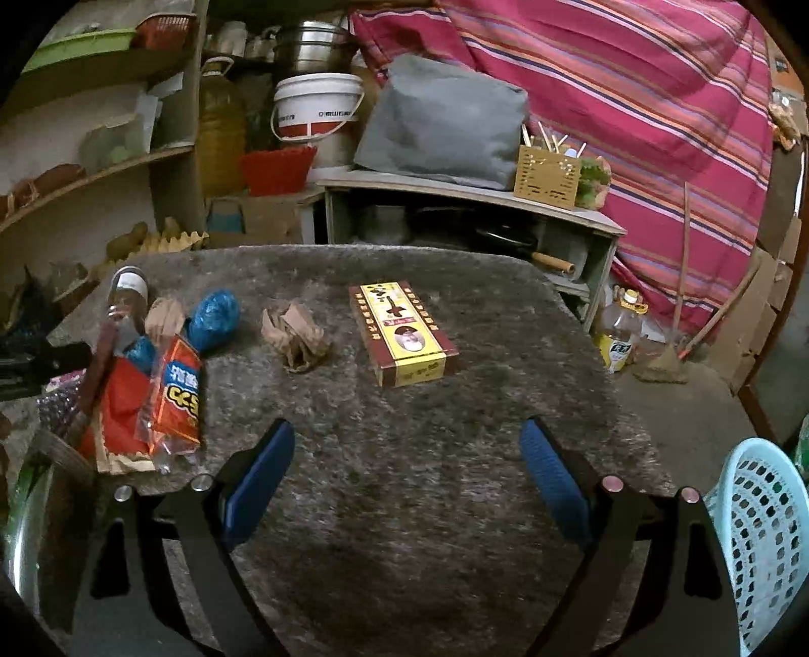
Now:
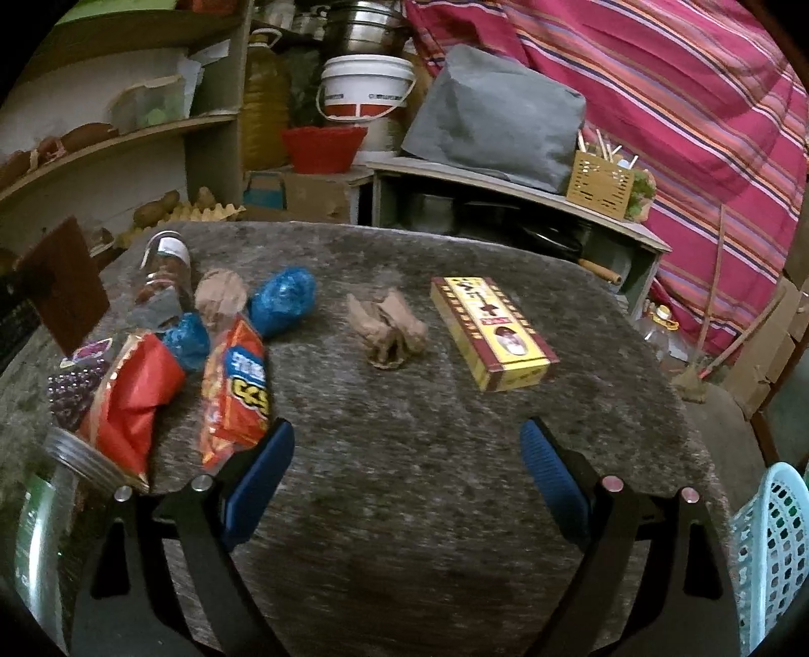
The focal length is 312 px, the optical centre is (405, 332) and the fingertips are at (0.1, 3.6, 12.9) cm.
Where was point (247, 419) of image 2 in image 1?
[177, 417]
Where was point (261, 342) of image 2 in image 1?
[197, 356]
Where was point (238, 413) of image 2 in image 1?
[170, 412]
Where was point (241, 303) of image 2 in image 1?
[179, 326]
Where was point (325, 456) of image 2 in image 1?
[239, 446]
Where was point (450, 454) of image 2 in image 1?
[341, 443]
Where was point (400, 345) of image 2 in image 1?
[304, 350]
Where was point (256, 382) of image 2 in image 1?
[189, 389]
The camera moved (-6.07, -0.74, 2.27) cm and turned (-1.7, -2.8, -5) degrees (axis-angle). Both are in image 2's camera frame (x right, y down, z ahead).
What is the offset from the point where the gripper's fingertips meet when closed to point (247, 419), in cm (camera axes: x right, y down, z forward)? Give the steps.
Match in image 1: (177, 417)
Lens distortion: too large to triangulate
Depth by eye ≈ 14.0 cm
Right of the camera ≈ -8.1 cm
Down from the camera ≈ 4.5 cm
Offset = (right, down, depth) - fingertips = (-8.1, 4.5, 14.0) - (0.1, 3.6, 12.9) = (-8.2, 0.9, 1.1) cm
If I closed now, would that point be between the fingertips? no
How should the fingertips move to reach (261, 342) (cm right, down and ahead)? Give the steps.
Match in image 1: (197, 356)
Lens distortion: too large to triangulate
Depth by eye ≈ 20.4 cm
Right of the camera ≈ -10.2 cm
Down from the camera ≈ 0.7 cm
Offset = (right, down, depth) - fingertips = (-10.2, 0.7, 20.4) - (0.1, 3.6, 12.9) = (-10.3, -2.9, 7.5) cm
If I closed now, would that point be between the fingertips? no
